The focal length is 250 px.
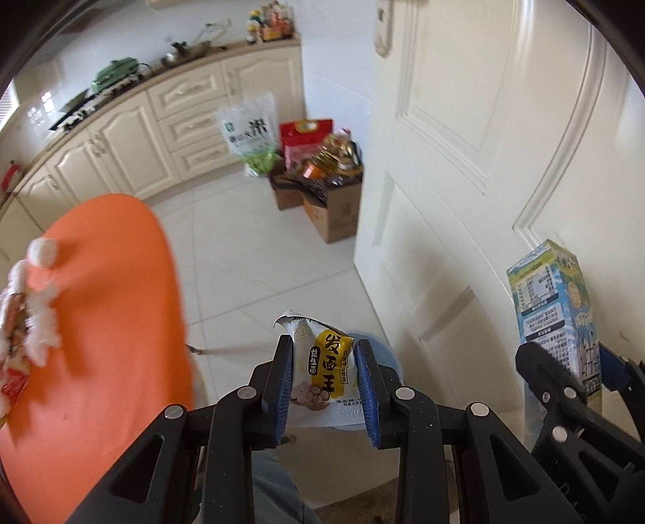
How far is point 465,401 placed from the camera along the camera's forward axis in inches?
20.23

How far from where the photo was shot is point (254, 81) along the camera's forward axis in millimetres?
1022

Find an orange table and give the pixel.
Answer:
[101,323]

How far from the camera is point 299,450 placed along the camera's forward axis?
28.96 inches

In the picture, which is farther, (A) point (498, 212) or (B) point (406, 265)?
(B) point (406, 265)

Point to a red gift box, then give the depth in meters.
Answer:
(306, 133), 1.054 meters

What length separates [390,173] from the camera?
58.1 cm

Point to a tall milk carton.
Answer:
[550,306]

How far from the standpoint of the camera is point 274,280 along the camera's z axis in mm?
1060

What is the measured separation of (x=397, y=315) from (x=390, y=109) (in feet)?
2.009

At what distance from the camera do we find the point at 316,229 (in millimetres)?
1196

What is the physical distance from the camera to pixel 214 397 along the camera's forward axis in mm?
806

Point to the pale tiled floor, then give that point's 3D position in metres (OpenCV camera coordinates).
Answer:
(250, 258), at (-0.334, -0.108, 1.122)

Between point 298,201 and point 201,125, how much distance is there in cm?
74.9

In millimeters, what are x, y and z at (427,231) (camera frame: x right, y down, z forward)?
(226, -111, 515)

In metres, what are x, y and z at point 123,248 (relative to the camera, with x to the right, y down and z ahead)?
(-0.175, -0.029, 0.169)

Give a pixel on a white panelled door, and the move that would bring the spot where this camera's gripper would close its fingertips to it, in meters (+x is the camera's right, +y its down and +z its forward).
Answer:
[484,161], offset (0.239, -0.214, 0.160)

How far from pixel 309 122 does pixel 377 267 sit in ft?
2.489

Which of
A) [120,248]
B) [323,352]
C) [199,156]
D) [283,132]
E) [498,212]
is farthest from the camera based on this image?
[199,156]

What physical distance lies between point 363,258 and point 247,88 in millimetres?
1126

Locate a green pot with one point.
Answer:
[115,73]

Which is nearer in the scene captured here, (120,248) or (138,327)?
(138,327)

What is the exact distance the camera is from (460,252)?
0.423 m
